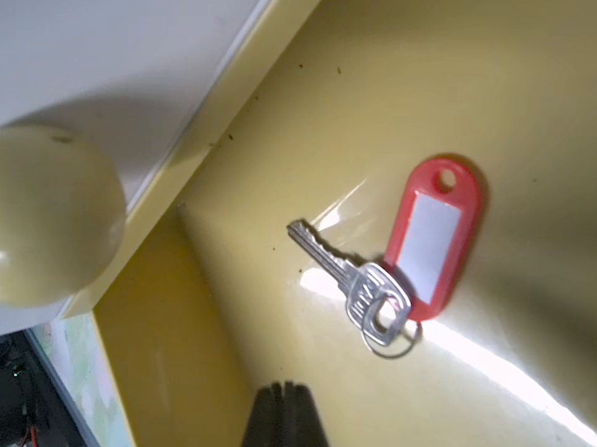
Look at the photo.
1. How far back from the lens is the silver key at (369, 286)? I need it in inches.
The depth is 5.6 inches.
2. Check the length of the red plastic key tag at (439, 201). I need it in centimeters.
4.3 centimeters end to end.
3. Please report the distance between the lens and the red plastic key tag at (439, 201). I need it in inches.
4.9 inches.
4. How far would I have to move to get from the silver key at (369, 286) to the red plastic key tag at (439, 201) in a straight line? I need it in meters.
Around 0.037 meters, point to point.
